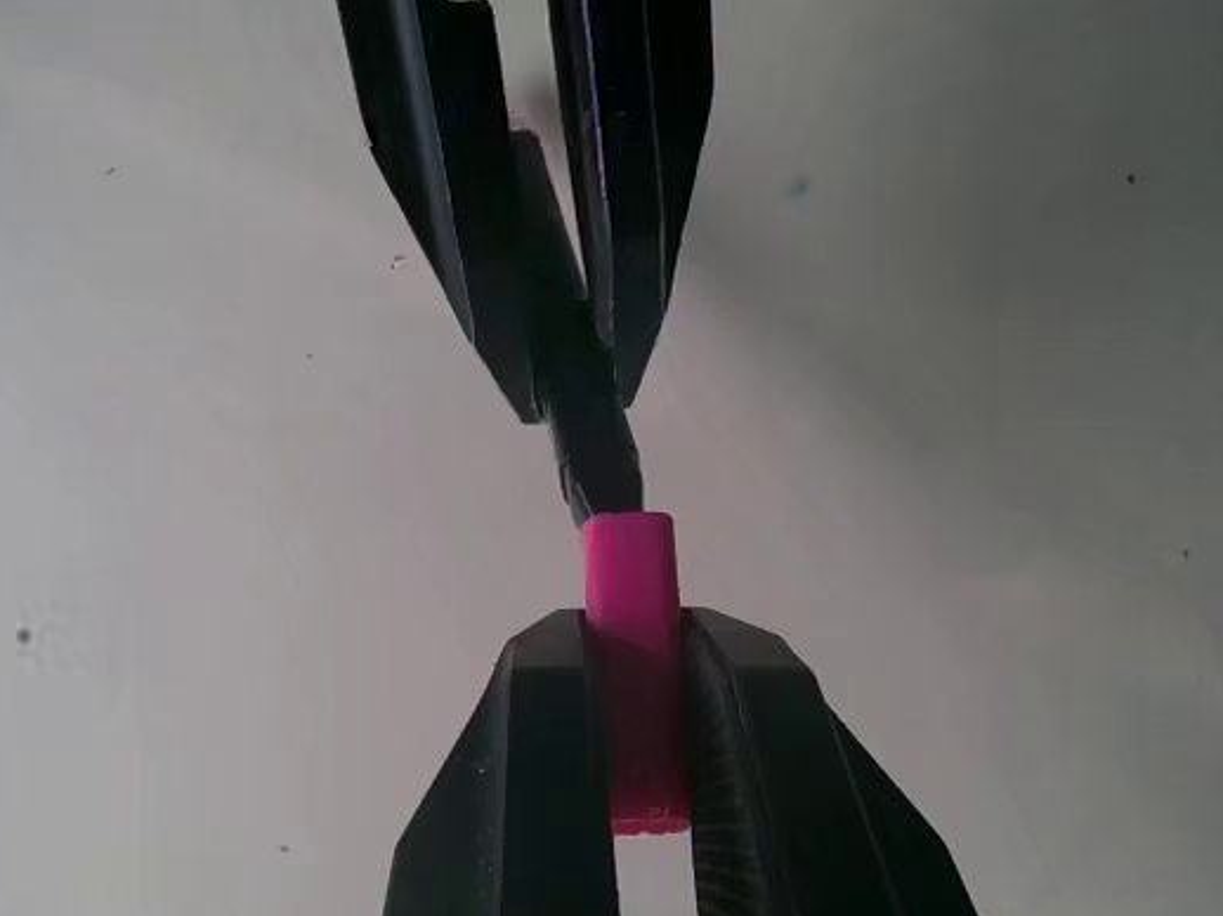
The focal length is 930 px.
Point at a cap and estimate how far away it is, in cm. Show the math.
Location: (631, 586)
Endpoints: (626, 513), (650, 834)
Span in pixels = √((650 − 626)² + (834 − 513)²) = 322 px
Physical span ≈ 3.3 cm
Depth = focal length × physical span / span in pixels = 930 × 3.3 / 322 = 9.5 cm
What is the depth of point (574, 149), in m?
0.11
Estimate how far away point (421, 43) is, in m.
0.09
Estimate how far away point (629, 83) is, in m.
0.09
